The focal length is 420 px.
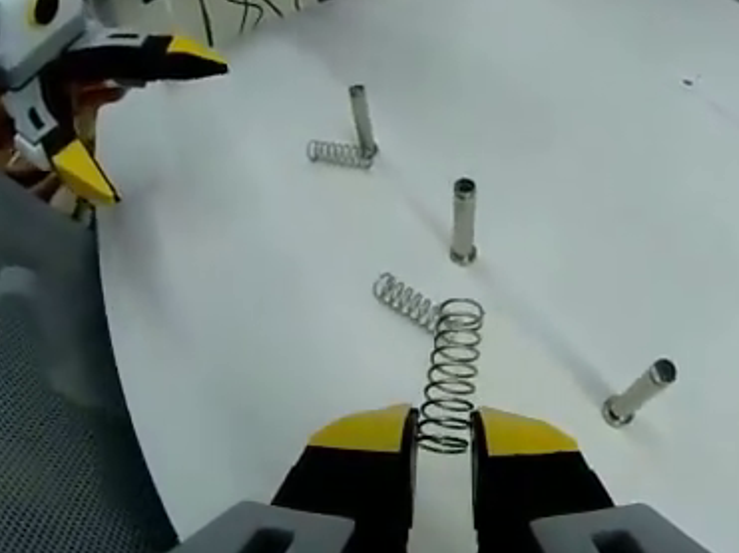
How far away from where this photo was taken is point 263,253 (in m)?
0.278

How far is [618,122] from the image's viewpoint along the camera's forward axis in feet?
0.990

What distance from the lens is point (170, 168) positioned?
1.159ft

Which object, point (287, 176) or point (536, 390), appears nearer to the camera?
point (536, 390)

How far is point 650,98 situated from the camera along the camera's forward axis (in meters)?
0.317

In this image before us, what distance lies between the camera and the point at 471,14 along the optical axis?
18.07 inches

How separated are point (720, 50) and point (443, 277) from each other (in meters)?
0.549

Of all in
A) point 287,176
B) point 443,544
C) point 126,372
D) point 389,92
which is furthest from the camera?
point 389,92

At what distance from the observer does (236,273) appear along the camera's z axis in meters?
0.271

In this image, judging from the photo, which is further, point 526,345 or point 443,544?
point 526,345

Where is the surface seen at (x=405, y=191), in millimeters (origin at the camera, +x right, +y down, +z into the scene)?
(25, -59, 289)

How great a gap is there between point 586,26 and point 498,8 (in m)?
0.123

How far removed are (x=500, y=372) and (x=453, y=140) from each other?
0.628 feet

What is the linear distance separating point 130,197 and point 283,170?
0.510 feet

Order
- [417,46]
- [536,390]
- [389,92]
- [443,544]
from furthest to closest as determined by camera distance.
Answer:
1. [417,46]
2. [389,92]
3. [536,390]
4. [443,544]

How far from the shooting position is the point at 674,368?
0.439 ft

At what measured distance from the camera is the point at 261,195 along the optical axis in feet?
1.016

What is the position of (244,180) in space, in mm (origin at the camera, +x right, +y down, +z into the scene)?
(-103, -75, 324)

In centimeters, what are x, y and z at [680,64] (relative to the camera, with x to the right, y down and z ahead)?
(36.4, -24.7, 35.1)

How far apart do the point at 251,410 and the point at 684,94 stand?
47.7 cm

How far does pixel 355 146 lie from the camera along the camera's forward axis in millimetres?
320

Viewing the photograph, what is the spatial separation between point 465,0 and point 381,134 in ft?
1.107

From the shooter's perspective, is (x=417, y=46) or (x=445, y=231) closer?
(x=445, y=231)
